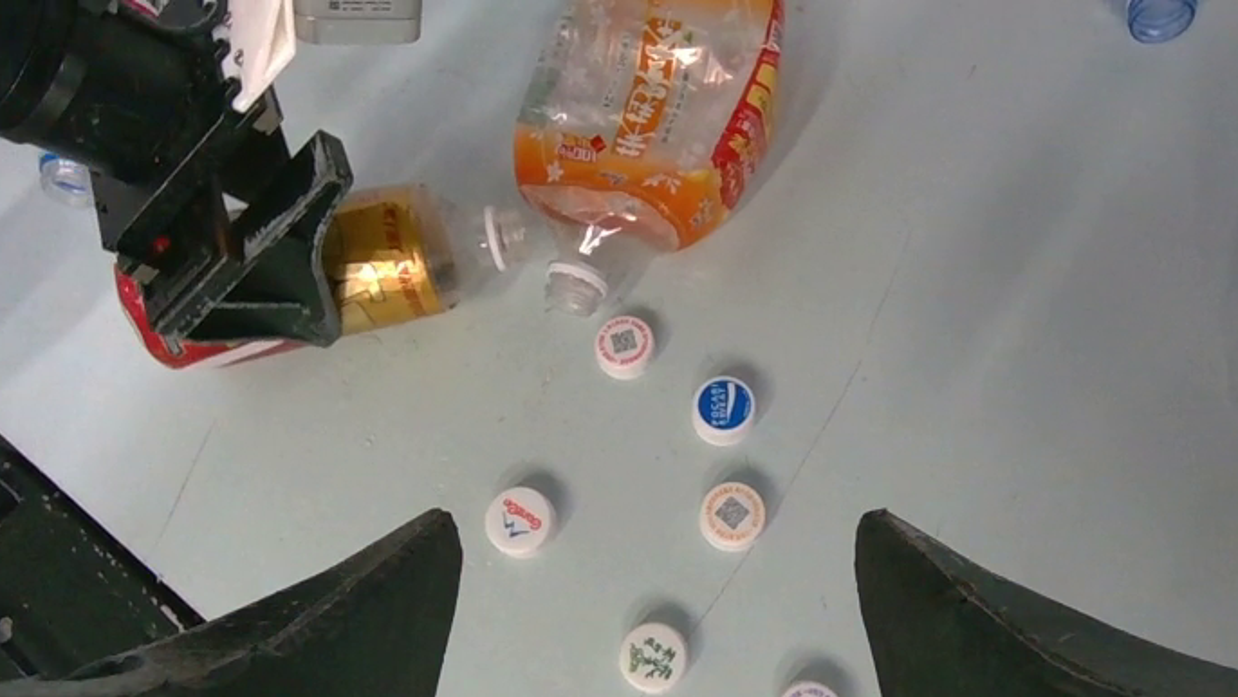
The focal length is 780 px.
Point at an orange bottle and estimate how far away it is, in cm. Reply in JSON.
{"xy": [652, 109], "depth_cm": 37.6}
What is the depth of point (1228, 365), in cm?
35.9
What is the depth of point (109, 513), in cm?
38.4
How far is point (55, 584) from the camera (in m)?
0.373
